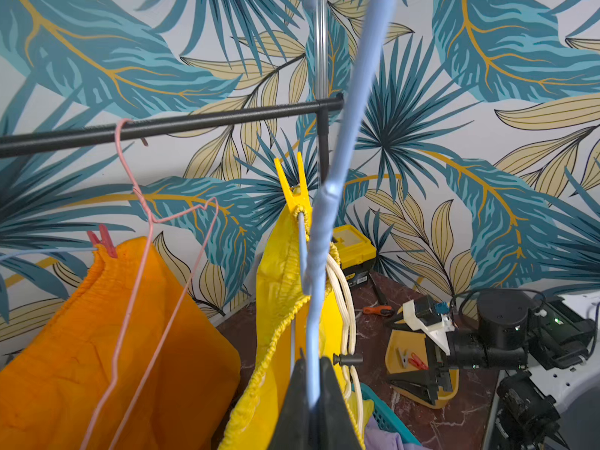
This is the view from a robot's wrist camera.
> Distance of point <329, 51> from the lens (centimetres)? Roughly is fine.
~84 centimetres
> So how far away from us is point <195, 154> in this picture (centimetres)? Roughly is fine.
~67 centimetres
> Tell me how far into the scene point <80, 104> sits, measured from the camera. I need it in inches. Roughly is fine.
~19 inches
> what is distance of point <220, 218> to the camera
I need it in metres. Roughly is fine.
~0.78 metres
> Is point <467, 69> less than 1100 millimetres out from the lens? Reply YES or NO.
YES
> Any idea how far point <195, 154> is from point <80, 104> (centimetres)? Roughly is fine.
~23 centimetres
